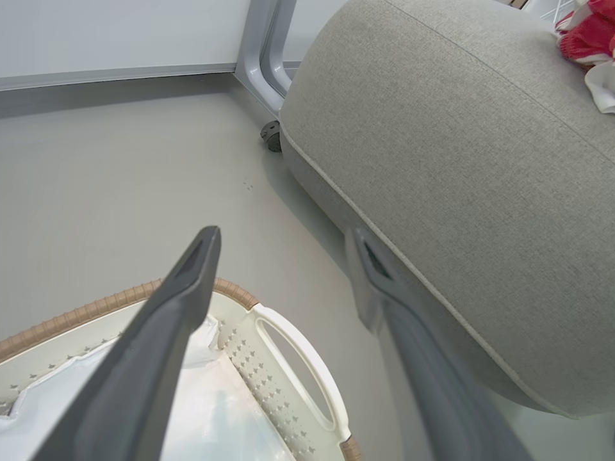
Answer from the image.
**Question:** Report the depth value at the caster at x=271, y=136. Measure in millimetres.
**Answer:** 626 mm

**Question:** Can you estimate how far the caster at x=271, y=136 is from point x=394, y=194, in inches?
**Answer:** 12.6 in

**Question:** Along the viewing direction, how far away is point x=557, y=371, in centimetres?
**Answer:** 34.3 cm

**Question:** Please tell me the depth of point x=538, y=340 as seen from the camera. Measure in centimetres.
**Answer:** 34.5 cm

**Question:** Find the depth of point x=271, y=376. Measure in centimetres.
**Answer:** 28.4 cm

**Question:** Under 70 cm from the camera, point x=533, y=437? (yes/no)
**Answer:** yes

